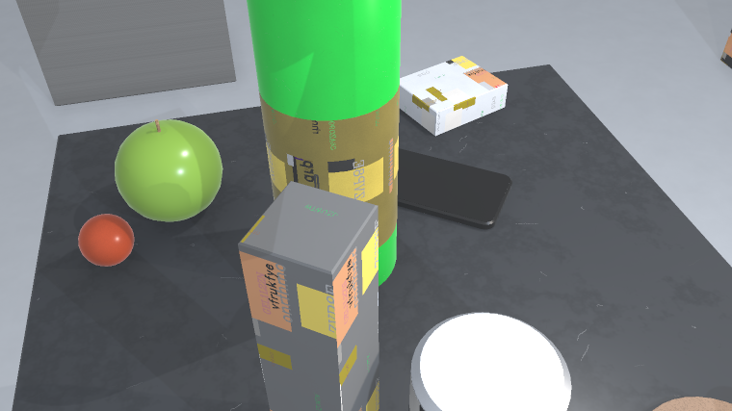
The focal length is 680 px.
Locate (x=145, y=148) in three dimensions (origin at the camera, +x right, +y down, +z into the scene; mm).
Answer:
(-166, -43, 512)

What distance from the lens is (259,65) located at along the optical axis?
395mm

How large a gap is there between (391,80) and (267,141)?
0.09 metres

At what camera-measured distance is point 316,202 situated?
0.895 ft

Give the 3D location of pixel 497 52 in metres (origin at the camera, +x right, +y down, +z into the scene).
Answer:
(0.393, -0.458, 2.039)

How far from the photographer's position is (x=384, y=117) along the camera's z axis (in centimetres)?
41.1

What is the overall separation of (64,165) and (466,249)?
1.219ft

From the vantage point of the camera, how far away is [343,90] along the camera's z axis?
1.250ft

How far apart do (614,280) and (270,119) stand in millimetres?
280

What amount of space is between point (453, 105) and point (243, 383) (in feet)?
1.07

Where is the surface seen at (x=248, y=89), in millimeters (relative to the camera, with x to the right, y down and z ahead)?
(-329, -323, 1902)

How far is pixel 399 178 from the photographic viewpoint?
585 mm

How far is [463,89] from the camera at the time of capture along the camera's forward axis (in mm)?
654

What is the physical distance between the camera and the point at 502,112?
674 mm

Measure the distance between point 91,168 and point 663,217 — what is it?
49.4cm

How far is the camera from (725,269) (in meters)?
0.51

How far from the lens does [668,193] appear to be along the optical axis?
5.053 feet
